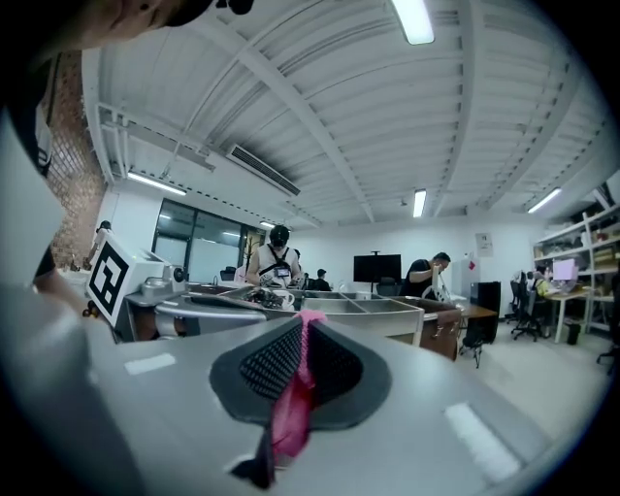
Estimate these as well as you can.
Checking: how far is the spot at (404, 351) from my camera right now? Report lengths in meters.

0.061 meters

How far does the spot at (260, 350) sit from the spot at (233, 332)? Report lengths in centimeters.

2.1 centimeters

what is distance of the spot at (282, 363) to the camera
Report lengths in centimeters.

8.1 centimeters

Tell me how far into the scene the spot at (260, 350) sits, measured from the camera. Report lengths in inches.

2.6 inches

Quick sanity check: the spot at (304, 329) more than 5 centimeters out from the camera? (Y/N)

Y

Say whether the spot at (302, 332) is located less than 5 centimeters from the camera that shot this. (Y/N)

N

